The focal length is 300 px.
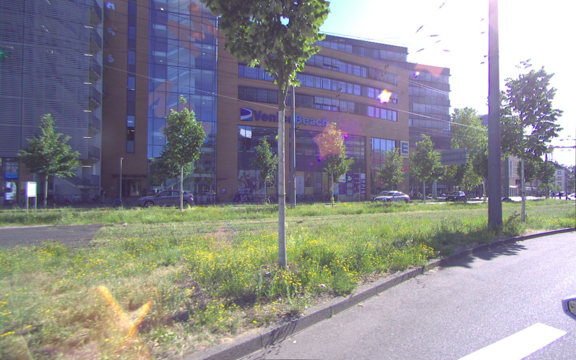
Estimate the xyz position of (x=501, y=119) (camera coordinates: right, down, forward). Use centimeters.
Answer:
(882, -250, 1231)

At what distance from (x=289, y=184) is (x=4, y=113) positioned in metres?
32.7

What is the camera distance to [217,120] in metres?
40.7

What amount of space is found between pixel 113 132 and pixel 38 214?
85.5 ft

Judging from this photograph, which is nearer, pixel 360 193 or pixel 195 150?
pixel 195 150

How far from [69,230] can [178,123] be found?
26.6 ft

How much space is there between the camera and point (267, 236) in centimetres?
845

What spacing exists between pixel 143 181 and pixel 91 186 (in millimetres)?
6227

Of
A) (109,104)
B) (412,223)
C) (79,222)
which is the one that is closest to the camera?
(412,223)

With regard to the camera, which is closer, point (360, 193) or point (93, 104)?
point (93, 104)

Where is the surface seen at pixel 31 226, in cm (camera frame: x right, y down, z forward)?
(-1028, 171, 1176)

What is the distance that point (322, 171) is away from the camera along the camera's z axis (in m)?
46.6

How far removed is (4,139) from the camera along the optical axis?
29520 millimetres

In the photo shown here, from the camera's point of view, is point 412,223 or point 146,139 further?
point 146,139

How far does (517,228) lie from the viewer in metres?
9.15

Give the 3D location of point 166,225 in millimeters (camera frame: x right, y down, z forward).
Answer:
(-5203, 1745, 12375)

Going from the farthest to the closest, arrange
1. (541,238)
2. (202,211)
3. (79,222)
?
(202,211) > (79,222) > (541,238)

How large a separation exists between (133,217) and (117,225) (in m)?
1.47

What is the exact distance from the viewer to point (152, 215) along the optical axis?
47.1 ft

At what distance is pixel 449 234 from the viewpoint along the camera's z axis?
7.93 meters

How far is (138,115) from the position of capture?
124 ft

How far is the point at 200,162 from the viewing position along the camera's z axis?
131 feet

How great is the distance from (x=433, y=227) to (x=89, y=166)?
37230 mm
